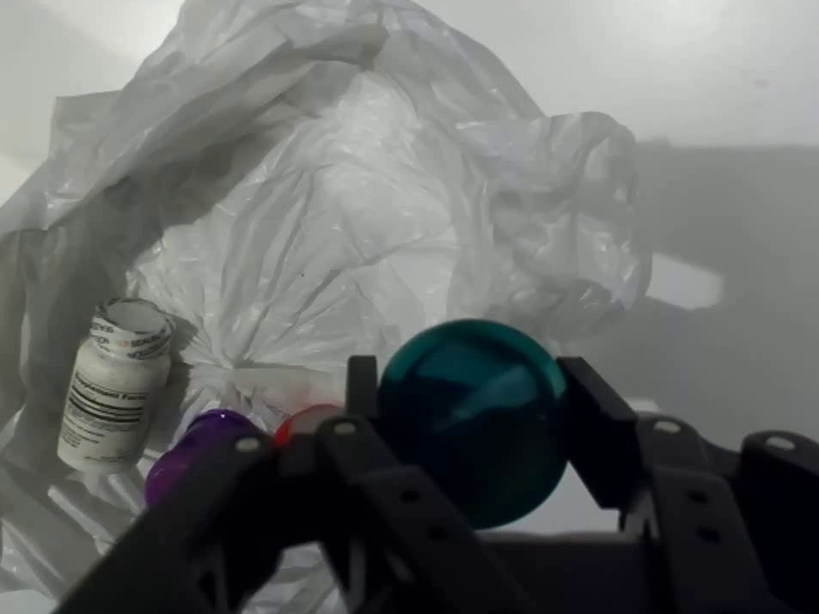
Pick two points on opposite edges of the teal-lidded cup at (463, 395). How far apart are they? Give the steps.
Physical size: about 5.1 cm
Edge pixels: (407, 342), (557, 484)
Size in the image = sqrt((557 - 407)^2 + (484 - 342)^2) = 207 px
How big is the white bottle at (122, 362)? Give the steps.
Physical size: about 9.1 cm
Edge pixels: (86, 472), (144, 300)
Size in the image = sqrt((144 - 86)^2 + (472 - 300)^2) = 182 px
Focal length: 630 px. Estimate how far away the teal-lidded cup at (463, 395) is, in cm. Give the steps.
Distance = focal length * physical size / size in the image = 630 * 5.1 / 207 = 15.5 cm
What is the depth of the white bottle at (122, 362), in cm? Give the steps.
Distance = focal length * physical size / size in the image = 630 * 9.1 / 182 = 31.5 cm
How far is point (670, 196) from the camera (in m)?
0.292
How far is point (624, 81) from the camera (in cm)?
28.1
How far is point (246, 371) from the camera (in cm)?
32.9
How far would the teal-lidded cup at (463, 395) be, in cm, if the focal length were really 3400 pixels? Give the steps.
Distance = focal length * physical size / size in the image = 3400 * 5.1 / 207 = 83.8 cm
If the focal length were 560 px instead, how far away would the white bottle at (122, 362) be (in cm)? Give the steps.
Distance = focal length * physical size / size in the image = 560 * 9.1 / 182 = 28.0 cm
